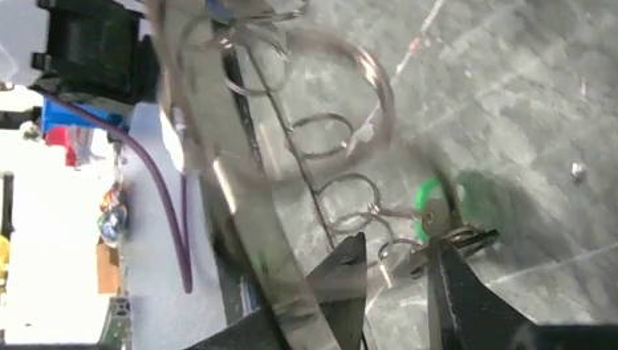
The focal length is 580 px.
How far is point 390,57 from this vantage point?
0.300 meters

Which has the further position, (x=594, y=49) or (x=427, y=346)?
(x=427, y=346)

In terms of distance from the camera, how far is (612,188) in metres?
0.171

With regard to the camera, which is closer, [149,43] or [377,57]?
[377,57]

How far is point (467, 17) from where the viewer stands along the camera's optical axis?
0.805 ft

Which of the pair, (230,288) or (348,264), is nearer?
(348,264)

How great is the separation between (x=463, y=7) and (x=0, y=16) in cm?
36.2

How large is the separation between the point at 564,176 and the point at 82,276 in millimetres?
3044

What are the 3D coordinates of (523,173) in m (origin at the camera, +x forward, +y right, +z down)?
(0.208, 0.081, -0.001)

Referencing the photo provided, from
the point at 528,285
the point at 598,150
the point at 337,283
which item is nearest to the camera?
the point at 337,283

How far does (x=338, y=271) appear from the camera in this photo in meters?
0.119

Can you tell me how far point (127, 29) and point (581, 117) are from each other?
0.427 metres

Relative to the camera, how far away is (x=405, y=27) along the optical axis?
29.0 cm

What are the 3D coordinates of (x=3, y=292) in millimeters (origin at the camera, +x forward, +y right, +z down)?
(2952, -1383, 543)

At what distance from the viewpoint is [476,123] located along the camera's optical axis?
9.22 inches

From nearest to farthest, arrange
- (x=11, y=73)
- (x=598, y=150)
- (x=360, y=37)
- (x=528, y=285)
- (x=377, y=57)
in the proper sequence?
(x=598, y=150), (x=528, y=285), (x=377, y=57), (x=360, y=37), (x=11, y=73)

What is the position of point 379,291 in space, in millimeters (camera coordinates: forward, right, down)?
(289, 36, 58)

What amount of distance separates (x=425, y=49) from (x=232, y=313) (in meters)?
0.298

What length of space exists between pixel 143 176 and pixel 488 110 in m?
0.710

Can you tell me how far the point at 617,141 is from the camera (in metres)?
0.171

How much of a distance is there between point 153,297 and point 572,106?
2.163ft

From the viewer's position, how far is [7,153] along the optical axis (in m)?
3.303

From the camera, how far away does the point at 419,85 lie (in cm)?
27.5
